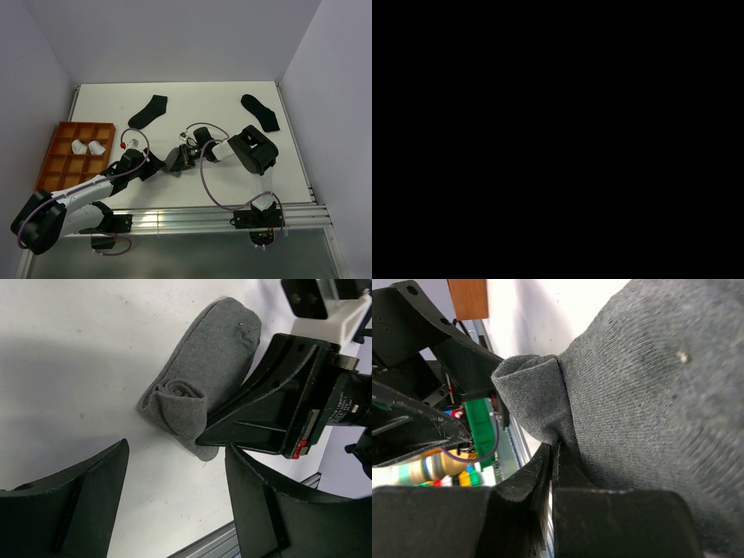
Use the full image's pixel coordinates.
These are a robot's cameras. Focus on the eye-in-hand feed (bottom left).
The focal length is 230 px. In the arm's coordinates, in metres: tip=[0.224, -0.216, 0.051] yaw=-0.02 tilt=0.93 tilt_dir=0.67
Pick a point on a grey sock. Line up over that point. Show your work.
Grey sock: pixel (202, 377)
Going straight down, the gripper lands at: (138, 429)
Error right in the image ≈ 0.066 m
Error up in the image ≈ 0.033 m
Image right, in the arm's axes = (cos(yaw), sin(yaw)) = (cos(-0.02), sin(-0.02)) = (1.000, -0.020)
Image up, in the arm's axes = (-sin(yaw), cos(yaw)) = (0.020, 1.000)
Move = error right · image right + error up · image up = 0.066 · (1.000, -0.020) + 0.033 · (0.020, 1.000) = (0.067, 0.032) m
Target = tip + move = (0.224, -0.216) + (0.067, 0.032) = (0.291, -0.184) m
Length of the move = √(0.067² + 0.032²) = 0.074 m
Lined up before the move (within 0.02 m)? 0.074 ≥ 0.02, so no
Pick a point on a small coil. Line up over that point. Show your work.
Small coil: pixel (177, 404)
Going straight down, the gripper lands at: (138, 429)
Error right in the image ≈ 0.016 m
Error up in the image ≈ 0.022 m
Image right, in the arm's axes = (cos(yaw), sin(yaw)) = (cos(-0.02), sin(-0.02)) = (1.000, -0.020)
Image up, in the arm's axes = (-sin(yaw), cos(yaw)) = (0.020, 1.000)
Move = error right · image right + error up · image up = 0.016 · (1.000, -0.020) + 0.022 · (0.020, 1.000) = (0.016, 0.022) m
Target = tip + move = (0.224, -0.216) + (0.016, 0.022) = (0.240, -0.194) m
Length of the move = √(0.016² + 0.022²) = 0.027 m
Lined up before the move (within 0.02 m)? 0.027 ≥ 0.02, so no
